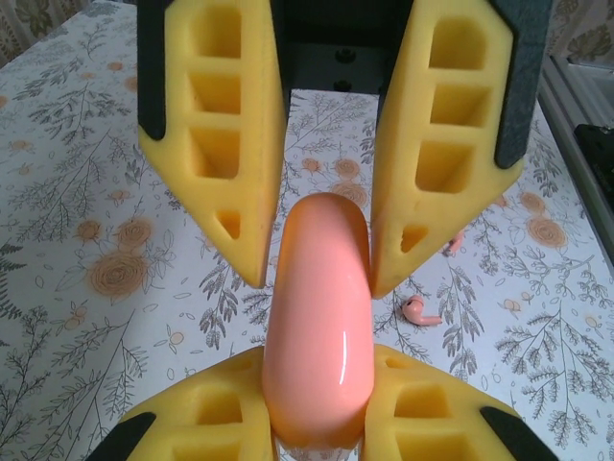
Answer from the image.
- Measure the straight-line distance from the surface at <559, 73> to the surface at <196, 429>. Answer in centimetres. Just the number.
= 74
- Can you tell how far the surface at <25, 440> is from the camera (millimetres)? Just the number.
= 225
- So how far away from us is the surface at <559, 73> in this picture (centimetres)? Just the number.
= 59
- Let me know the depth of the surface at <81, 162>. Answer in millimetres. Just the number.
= 374
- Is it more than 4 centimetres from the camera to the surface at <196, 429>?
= Yes
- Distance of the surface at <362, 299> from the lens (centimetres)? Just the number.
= 7
